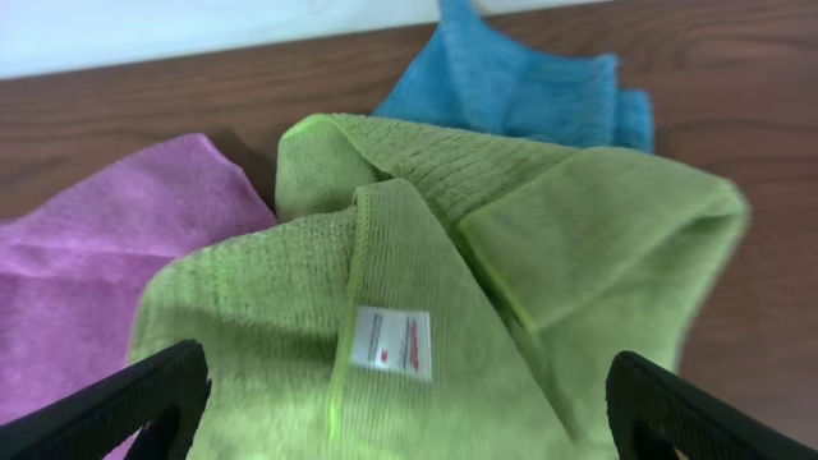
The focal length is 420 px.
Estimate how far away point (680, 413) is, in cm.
6.7
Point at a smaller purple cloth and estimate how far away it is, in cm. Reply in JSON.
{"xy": [171, 199], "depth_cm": 20.5}
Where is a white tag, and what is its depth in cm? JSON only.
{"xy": [393, 331], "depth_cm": 15.0}
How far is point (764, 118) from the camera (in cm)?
26.6
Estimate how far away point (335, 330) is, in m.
0.156
